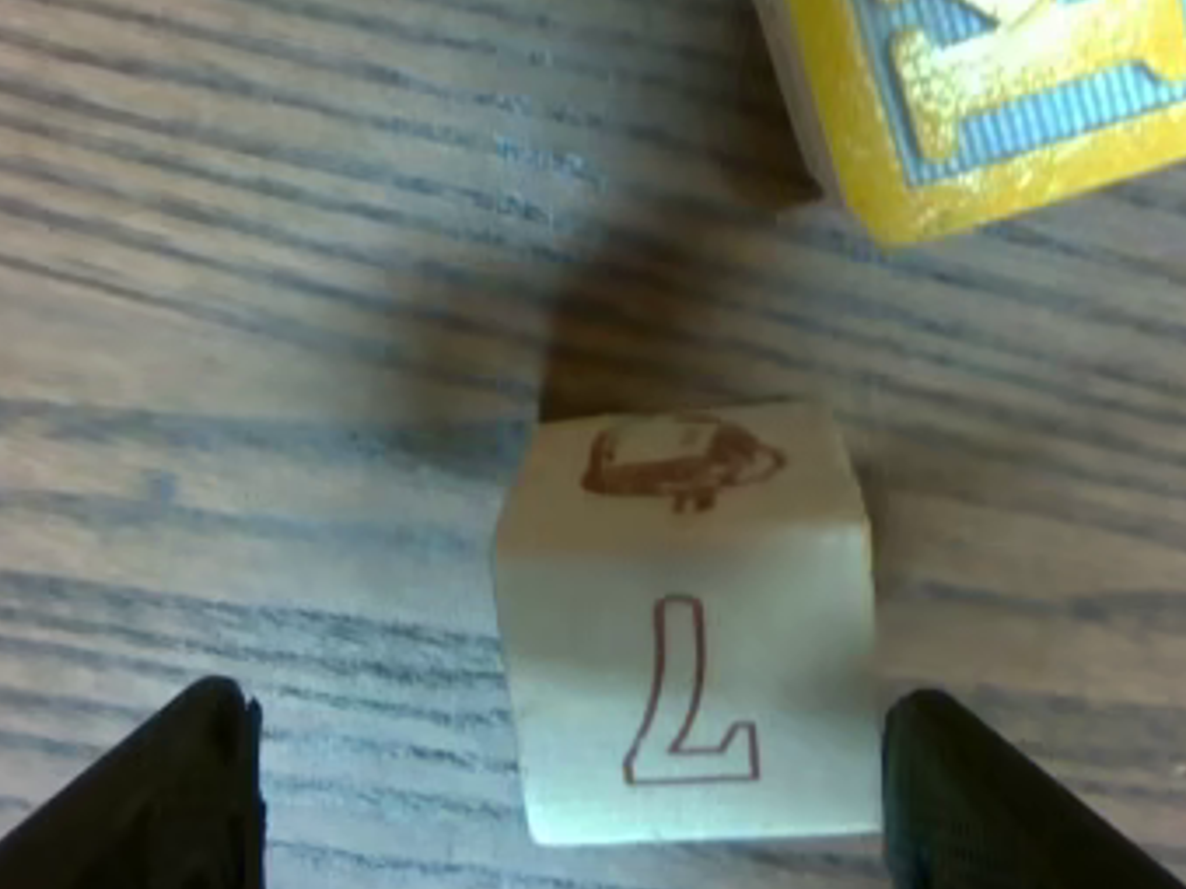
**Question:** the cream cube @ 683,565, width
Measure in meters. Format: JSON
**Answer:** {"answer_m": 0.030}

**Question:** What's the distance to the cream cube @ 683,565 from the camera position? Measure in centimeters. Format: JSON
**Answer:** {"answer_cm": 9.0}

